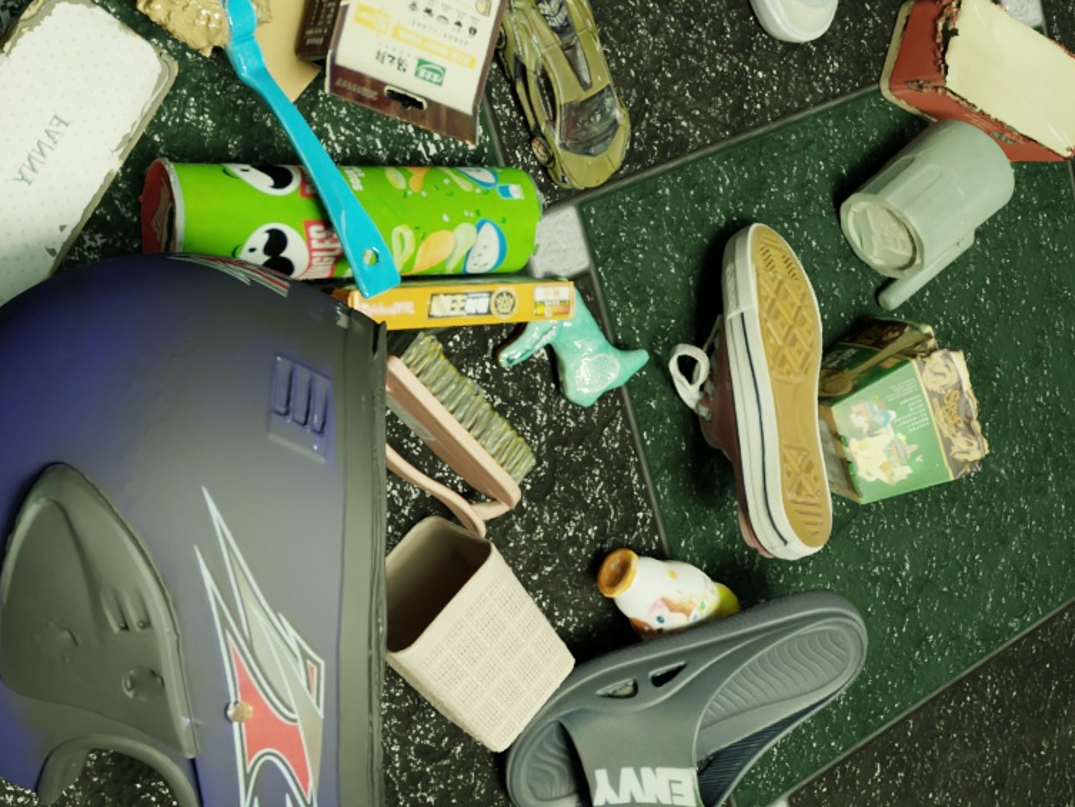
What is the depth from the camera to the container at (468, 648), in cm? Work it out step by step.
Opposite edges: (386, 558), (548, 700)
Physical size parallel to the image plane ≈ 13.5 cm
Apparent size = sqrt((548 - 386)^2 + (700 - 558)^2) = 215 px
Focal length ≈ 1310 px
Depth = focal length * physical size / apparent size = 1310 * 13.5 / 215 = 82.3 cm
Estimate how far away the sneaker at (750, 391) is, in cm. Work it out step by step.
Opposite edges: (750, 224), (771, 558)
Physical size parallel to the image plane ≈ 23.5 cm
Apparent size = sqrt((771 - 750)^2 + (558 - 224)^2) = 335 px
Depth = focal length * physical size / apparent size = 1310 * 23.5 / 335 = 91.9 cm
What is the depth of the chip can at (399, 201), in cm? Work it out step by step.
Opposite edges: (141, 218), (538, 226)
Physical size parallel to the image plane ≈ 23.6 cm
Apparent size = sqrt((538 - 141)^2 + (226 - 218)^2) = 397 px
Depth = focal length * physical size / apparent size = 1310 * 23.6 / 397 = 77.9 cm
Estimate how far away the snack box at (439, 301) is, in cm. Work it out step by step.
Opposite edges: (342, 303), (576, 291)
Physical size parallel to the image plane ≈ 14.5 cm
Apparent size = sqrt((576 - 342)^2 + (303 - 291)^2) = 234 px
Depth = focal length * physical size / apparent size = 1310 * 14.5 / 234 = 81.2 cm
